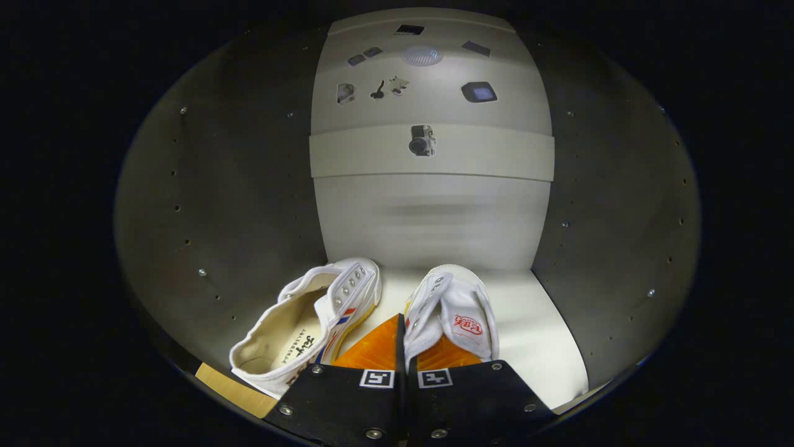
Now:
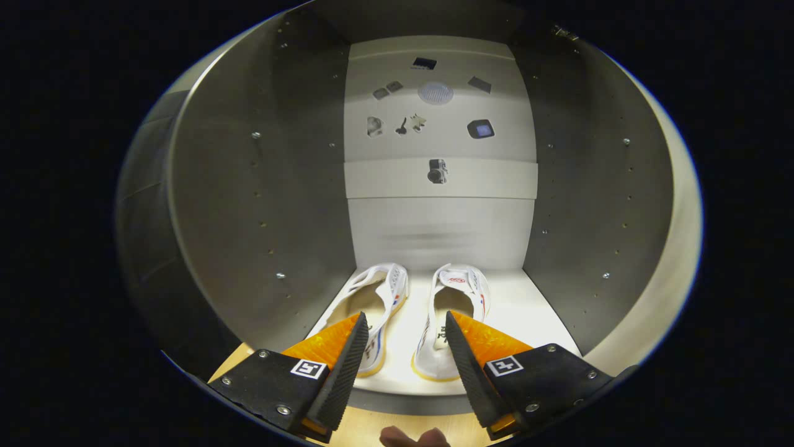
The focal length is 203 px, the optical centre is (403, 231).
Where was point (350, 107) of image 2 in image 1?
[321, 77]
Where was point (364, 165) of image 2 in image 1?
[332, 137]
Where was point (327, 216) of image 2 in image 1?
[281, 199]
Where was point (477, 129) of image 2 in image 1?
[474, 92]
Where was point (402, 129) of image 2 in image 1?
[378, 93]
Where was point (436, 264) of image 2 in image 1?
[421, 259]
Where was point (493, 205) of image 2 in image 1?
[497, 186]
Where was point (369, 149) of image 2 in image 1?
[338, 118]
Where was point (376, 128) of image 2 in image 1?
[348, 94]
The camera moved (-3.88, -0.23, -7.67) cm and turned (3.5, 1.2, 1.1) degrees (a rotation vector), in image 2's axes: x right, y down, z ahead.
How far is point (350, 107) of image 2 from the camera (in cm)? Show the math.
In image 1: (321, 77)
Lens distortion: too large to triangulate
Depth by eye ≈ 29.1 cm
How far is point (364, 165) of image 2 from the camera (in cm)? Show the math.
In image 1: (332, 137)
Lens distortion: too large to triangulate
Depth by eye ≈ 31.8 cm
